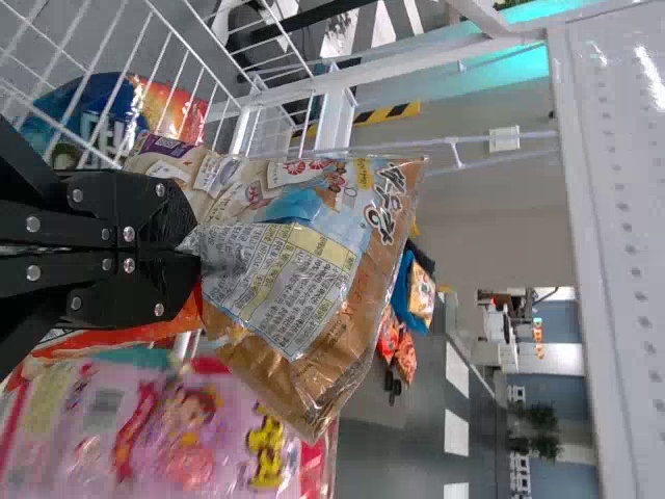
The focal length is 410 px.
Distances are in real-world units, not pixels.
The spot at column 459, row 314 to the spot at column 132, row 358, how far?
=> 6261mm
Determine whether the spot at column 128, row 146 or the spot at column 589, row 86 is closer to the camera.
=> The spot at column 589, row 86
is the spot at column 132, row 358 more distant from the lens than the spot at column 149, row 289
Yes or no?
=> Yes
Work out how far the spot at column 459, row 314 is from the camera's viewpoint.
=> 6144mm
I'd like the distance from the camera to the spot at column 131, row 409.
=> 253mm
The spot at column 480, row 72 is how far from the camera?
=> 1896mm
